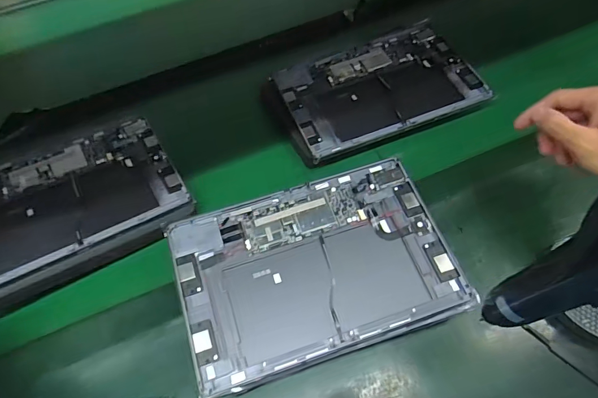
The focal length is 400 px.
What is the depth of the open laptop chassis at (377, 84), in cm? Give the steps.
Opposite edges: (282, 127), (467, 61)
True span: about 26.5 cm
Span in the image = sqrt((467 - 282)^2 + (127 - 61)^2) = 196 px
Distance from the camera = focal length * true span / span in the image = 400 * 26.5 / 196 = 54.1 cm
